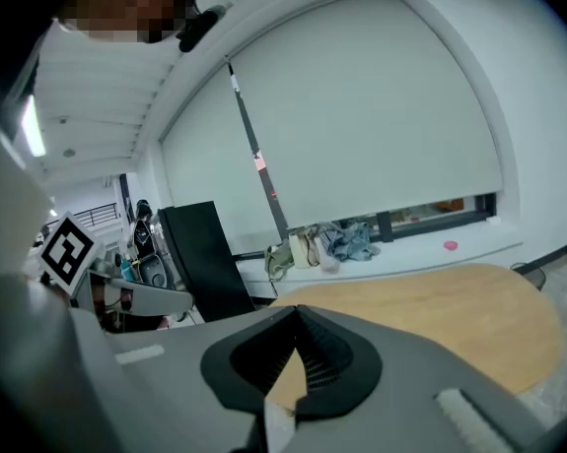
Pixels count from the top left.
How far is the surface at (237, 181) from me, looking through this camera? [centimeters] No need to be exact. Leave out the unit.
134
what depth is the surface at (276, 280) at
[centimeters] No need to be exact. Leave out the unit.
108
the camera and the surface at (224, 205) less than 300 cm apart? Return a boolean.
True
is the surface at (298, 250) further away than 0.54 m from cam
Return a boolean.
True
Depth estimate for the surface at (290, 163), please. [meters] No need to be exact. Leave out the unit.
1.10
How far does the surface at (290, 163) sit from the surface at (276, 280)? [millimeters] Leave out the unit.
897
